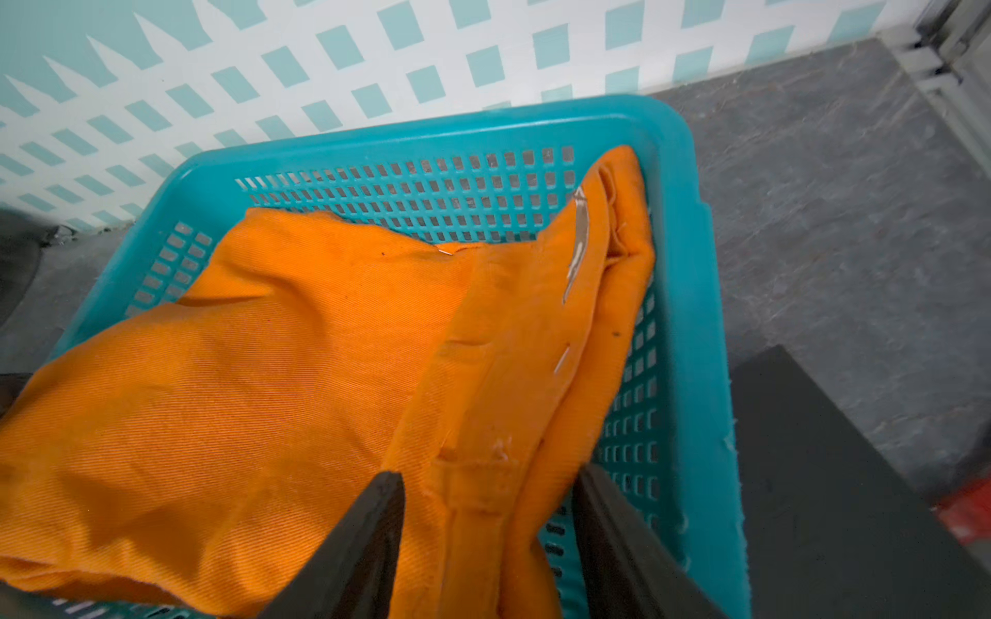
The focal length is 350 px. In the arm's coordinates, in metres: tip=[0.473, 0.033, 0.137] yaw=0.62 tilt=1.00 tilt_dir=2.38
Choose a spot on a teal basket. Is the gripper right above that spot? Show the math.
Teal basket: pixel (473, 177)
Where the gripper would land: (548, 506)
Offset right in the picture: about -0.023 m
Offset up in the picture: about 0.161 m
Picture right, in the arm's axes = (cos(yaw), sin(yaw)) = (cos(0.62), sin(0.62)) = (0.814, 0.581)
Picture up, in the arm's axes = (-sin(yaw), cos(yaw)) = (-0.581, 0.814)
Move = offset right * picture right + offset up * picture up = -0.023 * (0.814, 0.581) + 0.161 * (-0.581, 0.814) = (-0.112, 0.118) m
New position = tip + move = (0.473, 0.033) + (-0.112, 0.118) = (0.361, 0.151) m
Distance to move = sqrt((-0.112)^2 + 0.118^2) = 0.163 m
Lined up (within 0.02 m)? 0.163 >= 0.02, so no
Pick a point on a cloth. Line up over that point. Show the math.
Cloth: pixel (352, 351)
Where the gripper would land: (548, 506)
Offset right in the picture: about -0.117 m
Offset up in the picture: about 0.082 m
Picture right, in the arm's axes = (cos(yaw), sin(yaw)) = (cos(0.62), sin(0.62)) = (0.814, 0.581)
Picture up, in the arm's axes = (-sin(yaw), cos(yaw)) = (-0.581, 0.814)
Move = offset right * picture right + offset up * picture up = -0.117 * (0.814, 0.581) + 0.082 * (-0.581, 0.814) = (-0.143, -0.001) m
New position = tip + move = (0.473, 0.033) + (-0.143, -0.001) = (0.330, 0.032) m
Distance to move = sqrt((-0.143)^2 + (-0.001)^2) = 0.143 m
Lined up before moving (within 0.02 m)? 0.143 >= 0.02, so no
